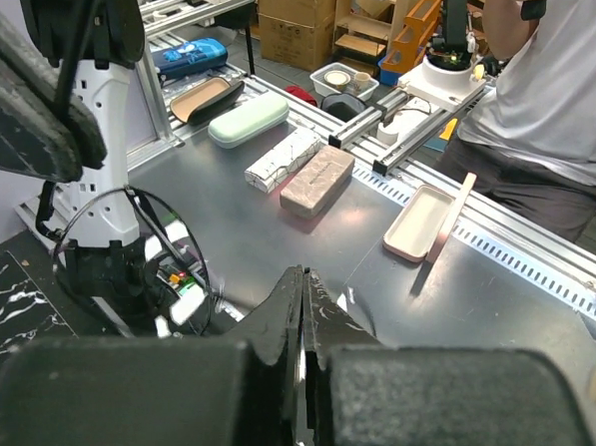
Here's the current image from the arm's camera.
range the surface at 48,133 to the surface at 206,164	27 in
distance camera to the surface at 206,164	30 in
camera depth of the surface at 315,263	24 in
the surface at 301,29 depth from viewpoint	98 in
the surface at 48,133 range from camera	3 in
farther item, the surface at 376,48 vs the surface at 351,273	the surface at 376,48
the surface at 483,336 distance from lens	21 in
